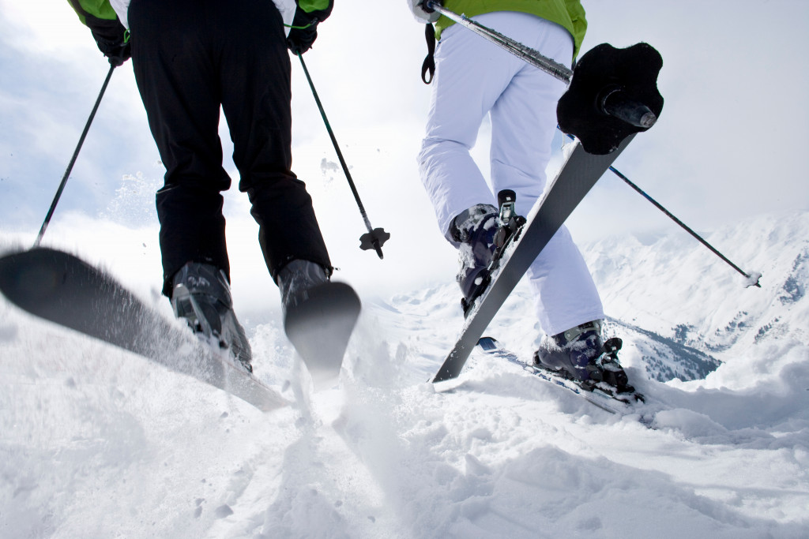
Q: Could you figure out which of the ski boot at (483, 243) and the black glove at (110, 39) is farther away? Reply in plain English.
A: It's the black glove.
Q: Is the distance from the camera to the white ski pants at (510, 147) smaller than the distance from the camera to pixel (89, 455)?
A: no
Q: Camera distance of pixel (5, 394)? Use cm. Reply in plain English.
A: Somewhere near 77.1 cm.
Q: At what distance from the camera does pixel (184, 60) appear? Use cm. Reply in plain English.
A: I'd estimate 97.9 cm.
Q: The ski boot at (483, 243) to the black glove at (110, 39), how far? Use cm. Reply in plain English.
A: Close to 117.0 cm.
Q: Looking at this photo, what's the depth of pixel (202, 404)? Use cm. Reply in plain English.
A: Looks like 92.6 cm.
